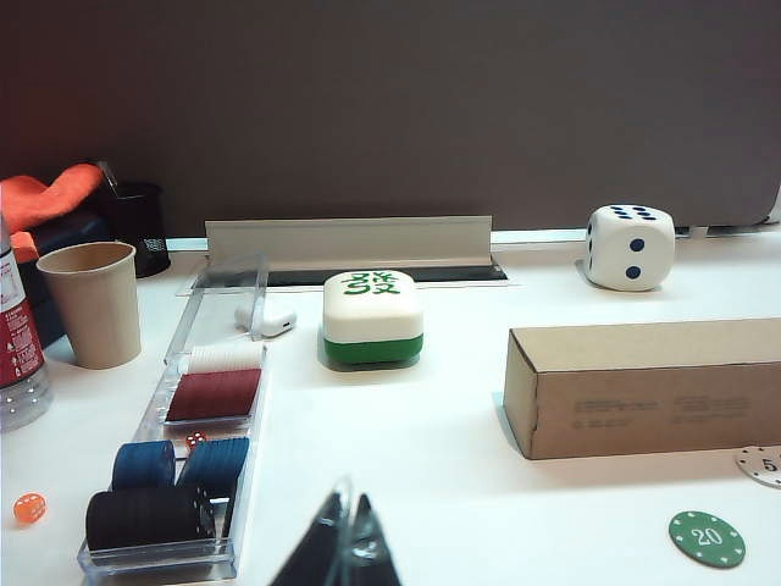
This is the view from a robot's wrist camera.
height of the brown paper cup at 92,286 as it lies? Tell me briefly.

It stands 9.1 cm high.

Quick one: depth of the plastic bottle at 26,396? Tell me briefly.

39.7 cm, roughly.

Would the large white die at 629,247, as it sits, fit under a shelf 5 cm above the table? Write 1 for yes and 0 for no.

0

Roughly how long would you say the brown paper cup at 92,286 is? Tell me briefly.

10.8 cm end to end.

